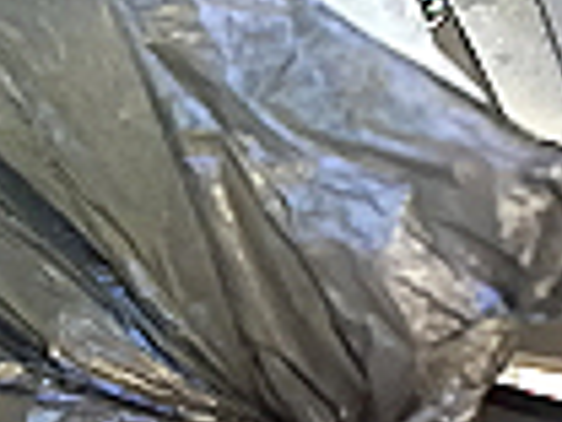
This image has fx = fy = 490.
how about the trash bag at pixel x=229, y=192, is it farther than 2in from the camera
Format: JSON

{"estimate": true}

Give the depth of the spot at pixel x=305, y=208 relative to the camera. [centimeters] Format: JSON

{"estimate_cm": 13.2}

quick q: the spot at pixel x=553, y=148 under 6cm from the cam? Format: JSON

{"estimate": false}

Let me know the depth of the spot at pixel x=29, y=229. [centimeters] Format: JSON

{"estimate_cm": 14.7}

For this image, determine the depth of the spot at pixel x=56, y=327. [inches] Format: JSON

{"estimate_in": 5.3}

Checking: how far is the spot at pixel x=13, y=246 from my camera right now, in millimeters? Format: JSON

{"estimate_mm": 146}

